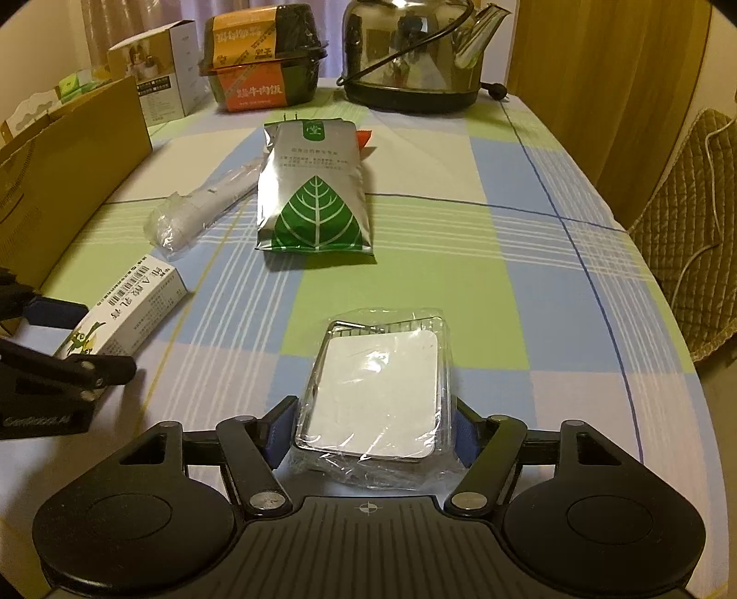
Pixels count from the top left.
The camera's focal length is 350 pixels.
### Toward the green leaf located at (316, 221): must the cardboard box located at (103, 146) shift left or right in the frame?
right

### From the camera's view, to reach the green leaf, which way must the white carton located at (116, 327) travel horizontally?
right

### If the steel kettle were pushed to the green leaf, would it move closer to the viewer or farther from the viewer?
closer

### The steel kettle: which way does the cardboard box located at (103, 146) have to move to get there, right or left?
right

### Going by the picture alone, is the steel kettle up or down from the white insert? One word.
up

### In the photo, is the cardboard box located at (103, 146) right or left of the white insert?
left

### Is the white insert too wide to fit between gripper fingers opened all the way to 1 inch? True or false?
true

